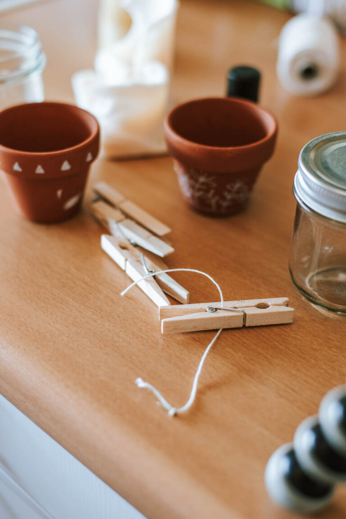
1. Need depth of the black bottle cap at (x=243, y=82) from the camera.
Depth: 590 mm.
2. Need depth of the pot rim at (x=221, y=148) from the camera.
Depth: 488 mm.
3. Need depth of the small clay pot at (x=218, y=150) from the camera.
Depth: 489 mm.
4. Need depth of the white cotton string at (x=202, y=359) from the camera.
Depth: 436 mm.
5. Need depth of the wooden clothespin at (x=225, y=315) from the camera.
Depth: 450 mm.
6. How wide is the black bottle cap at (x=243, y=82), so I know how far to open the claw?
27 mm
